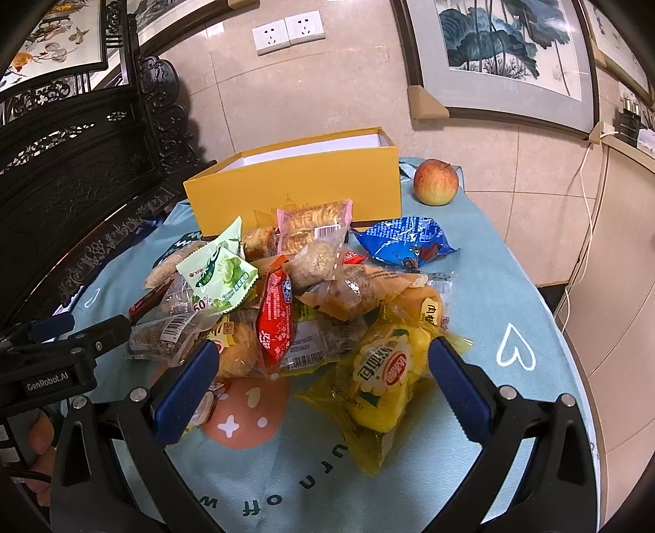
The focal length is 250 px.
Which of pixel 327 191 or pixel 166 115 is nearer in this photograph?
pixel 327 191

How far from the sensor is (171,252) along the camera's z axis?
1.354 feet

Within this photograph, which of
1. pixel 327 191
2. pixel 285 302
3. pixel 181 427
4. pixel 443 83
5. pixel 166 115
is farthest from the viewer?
pixel 166 115

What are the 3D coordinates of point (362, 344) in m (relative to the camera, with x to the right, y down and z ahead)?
(0.024, 0.048, 0.153)

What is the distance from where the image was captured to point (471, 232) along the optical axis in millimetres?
301

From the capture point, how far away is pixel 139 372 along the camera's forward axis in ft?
0.67

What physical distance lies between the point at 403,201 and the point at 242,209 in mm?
264

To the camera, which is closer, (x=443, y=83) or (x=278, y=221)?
(x=278, y=221)

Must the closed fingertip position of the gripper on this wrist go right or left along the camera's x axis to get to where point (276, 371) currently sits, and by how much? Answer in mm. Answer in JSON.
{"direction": "left", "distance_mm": 39}

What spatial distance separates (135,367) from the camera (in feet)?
0.68

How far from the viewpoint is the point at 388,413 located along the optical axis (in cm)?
12.4

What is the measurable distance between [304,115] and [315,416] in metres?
0.61

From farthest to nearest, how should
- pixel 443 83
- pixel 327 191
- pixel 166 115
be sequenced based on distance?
pixel 166 115, pixel 443 83, pixel 327 191

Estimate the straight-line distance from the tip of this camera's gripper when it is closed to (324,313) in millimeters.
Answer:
66

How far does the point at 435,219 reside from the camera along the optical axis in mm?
345

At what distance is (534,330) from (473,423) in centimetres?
17.4

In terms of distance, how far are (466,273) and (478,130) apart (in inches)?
19.65

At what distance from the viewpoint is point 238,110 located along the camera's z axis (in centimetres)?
53.0

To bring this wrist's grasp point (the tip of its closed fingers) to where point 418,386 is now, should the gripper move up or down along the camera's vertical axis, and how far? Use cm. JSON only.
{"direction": "down", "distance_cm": 4.6}

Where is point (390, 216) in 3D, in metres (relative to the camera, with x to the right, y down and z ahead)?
(0.088, -0.070, 0.328)

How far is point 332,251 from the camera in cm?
19.3

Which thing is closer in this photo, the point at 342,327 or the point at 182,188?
the point at 342,327

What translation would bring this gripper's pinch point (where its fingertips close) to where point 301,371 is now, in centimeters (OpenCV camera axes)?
(-1.9, 4.2, 5.2)

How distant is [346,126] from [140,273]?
556mm

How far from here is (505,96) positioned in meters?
0.39

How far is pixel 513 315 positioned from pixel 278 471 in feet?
0.76

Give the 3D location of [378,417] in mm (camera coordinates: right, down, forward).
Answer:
(31, 85, 124)
